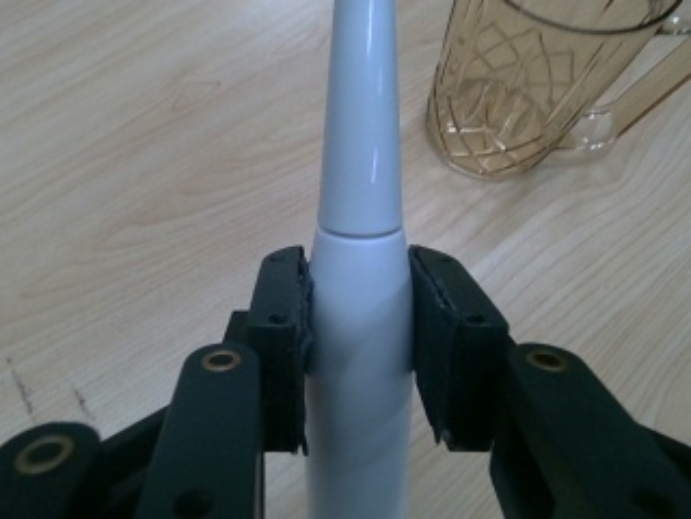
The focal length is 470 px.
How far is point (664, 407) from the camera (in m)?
0.208
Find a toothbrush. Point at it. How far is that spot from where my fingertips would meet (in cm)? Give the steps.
Where the fingertips would meet: pixel (349, 290), depth ≈ 11.4 cm
Toothbrush: pixel (359, 282), depth ≈ 8.6 cm
Forward = object depth - fingertip depth = 8.6 - 11.4 = -2.8 cm
Right of the fingertips ≈ 0.0 cm
Down from the fingertips ≈ -0.3 cm
Total distance = √(forward² + right² + down²) = √((-2.8)² + 0.0² + (-0.3)²) = 2.8 cm
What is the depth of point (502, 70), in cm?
18.6
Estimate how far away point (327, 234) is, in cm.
8.8
